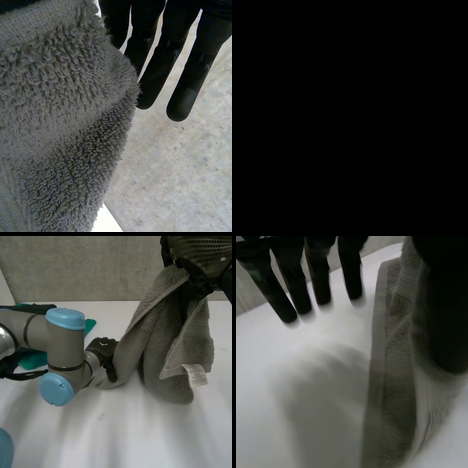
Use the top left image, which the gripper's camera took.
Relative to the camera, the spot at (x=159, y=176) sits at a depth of 69.5 cm.
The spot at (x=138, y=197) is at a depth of 71.1 cm.
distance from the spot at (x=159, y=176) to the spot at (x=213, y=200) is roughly 18.7 cm
